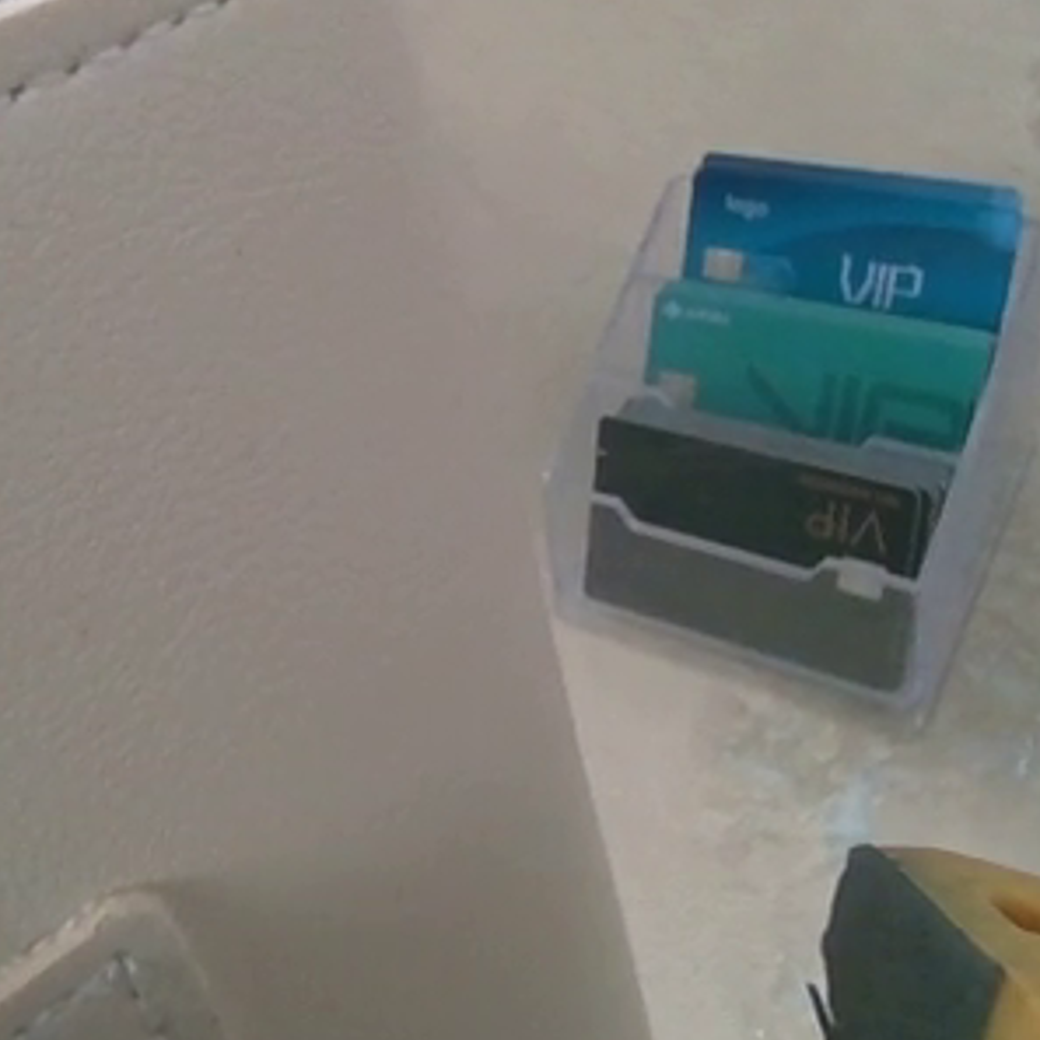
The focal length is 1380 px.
Input: Poking the blue credit card near 859,239 so it moves away from the image's vertical centre line: left or right side?
Output: left
Input: Suppose a robot must pull the blue credit card near 859,239, not push it, so it ends up further off-centre in the image. Which side of the blue credit card near 859,239 should the gripper hold, right or left?
Output: right
